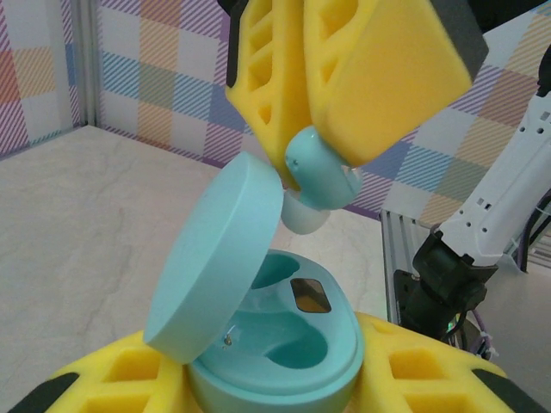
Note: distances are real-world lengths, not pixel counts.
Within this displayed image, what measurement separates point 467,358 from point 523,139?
379 millimetres

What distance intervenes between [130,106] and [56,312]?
56.1 cm

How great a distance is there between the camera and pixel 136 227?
1.757 feet

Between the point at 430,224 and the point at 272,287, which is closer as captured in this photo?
the point at 272,287

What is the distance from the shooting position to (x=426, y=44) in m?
0.068

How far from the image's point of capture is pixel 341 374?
60mm

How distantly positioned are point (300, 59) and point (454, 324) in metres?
0.524

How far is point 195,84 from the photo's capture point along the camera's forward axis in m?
0.741

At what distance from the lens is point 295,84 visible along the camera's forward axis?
3.28 inches

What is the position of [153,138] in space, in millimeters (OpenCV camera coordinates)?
(-288, -171, 829)

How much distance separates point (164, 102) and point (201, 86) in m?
0.106

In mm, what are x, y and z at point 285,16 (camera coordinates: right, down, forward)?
(4, -50, 87)

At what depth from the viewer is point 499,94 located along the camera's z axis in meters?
0.612

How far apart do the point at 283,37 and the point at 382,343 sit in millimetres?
76

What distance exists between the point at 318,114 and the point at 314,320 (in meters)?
0.044

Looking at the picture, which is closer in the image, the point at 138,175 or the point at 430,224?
the point at 138,175

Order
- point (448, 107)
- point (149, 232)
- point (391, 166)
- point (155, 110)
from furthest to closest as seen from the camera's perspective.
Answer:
point (155, 110), point (391, 166), point (448, 107), point (149, 232)

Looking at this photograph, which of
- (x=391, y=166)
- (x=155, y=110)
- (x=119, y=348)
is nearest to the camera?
(x=119, y=348)

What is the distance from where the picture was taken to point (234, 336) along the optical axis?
0.068 m

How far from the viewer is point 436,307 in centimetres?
45.0

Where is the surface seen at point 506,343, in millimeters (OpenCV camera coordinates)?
(357, 206, 505)

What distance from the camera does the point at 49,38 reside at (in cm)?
66.1
